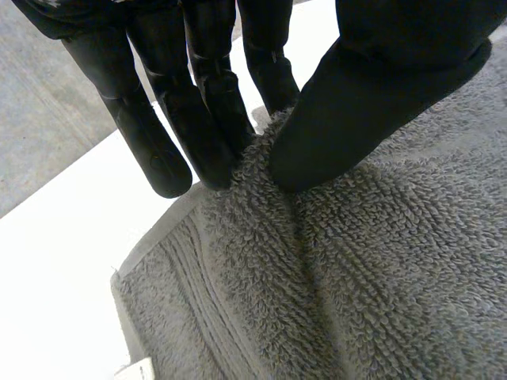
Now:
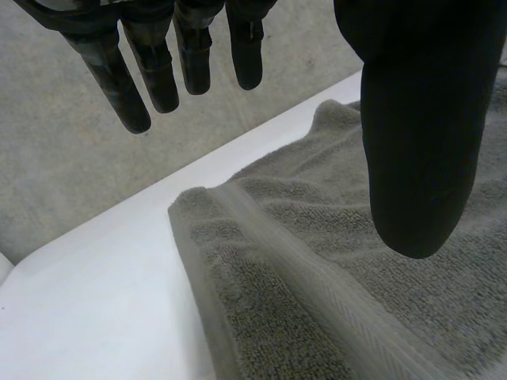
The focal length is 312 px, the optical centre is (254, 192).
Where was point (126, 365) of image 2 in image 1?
out of view
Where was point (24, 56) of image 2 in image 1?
out of view
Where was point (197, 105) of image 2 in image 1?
[14, 131]
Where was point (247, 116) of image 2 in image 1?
[86, 132]
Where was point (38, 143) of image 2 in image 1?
out of view
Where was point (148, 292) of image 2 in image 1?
out of view
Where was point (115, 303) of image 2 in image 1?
out of view
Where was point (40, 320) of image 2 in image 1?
out of view
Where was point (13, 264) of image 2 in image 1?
out of view
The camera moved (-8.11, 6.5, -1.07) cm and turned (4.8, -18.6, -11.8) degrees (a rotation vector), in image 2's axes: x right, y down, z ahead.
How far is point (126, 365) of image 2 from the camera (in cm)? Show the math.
Match in image 1: out of view, so can't triangulate
Depth ~ 26.7 cm
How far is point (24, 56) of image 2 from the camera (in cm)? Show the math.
Match in image 1: out of view, so can't triangulate
Depth ~ 54.6 cm
